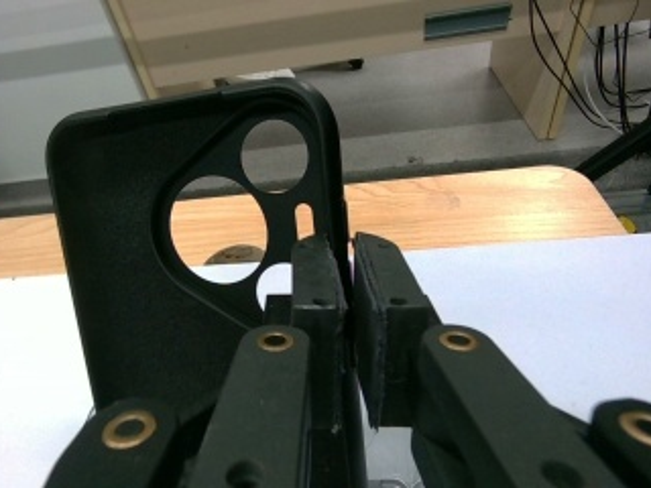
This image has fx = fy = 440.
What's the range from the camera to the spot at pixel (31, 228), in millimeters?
363 millimeters
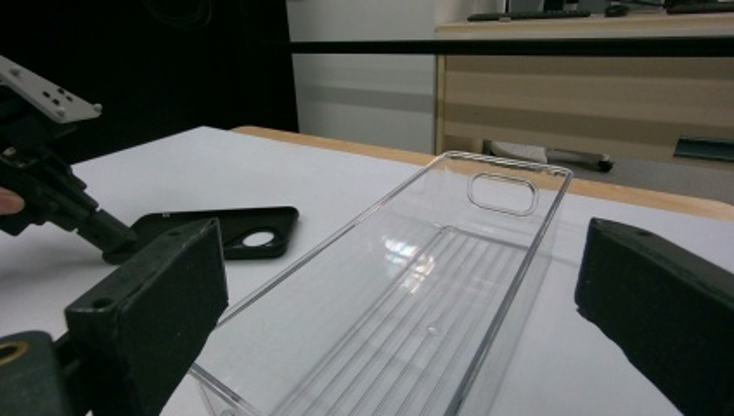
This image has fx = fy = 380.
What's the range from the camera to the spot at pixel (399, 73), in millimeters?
1568 millimeters
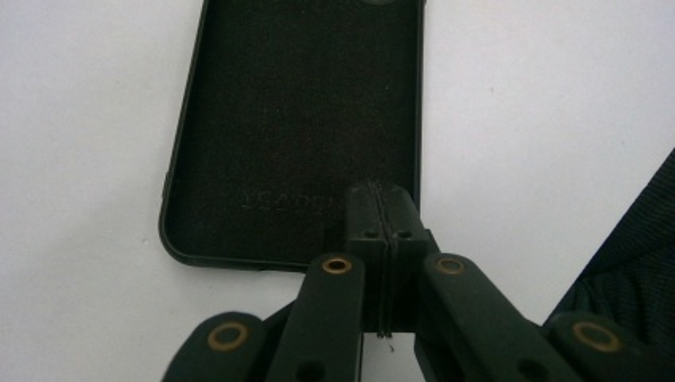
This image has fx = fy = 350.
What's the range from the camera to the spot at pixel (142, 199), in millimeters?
111 millimeters
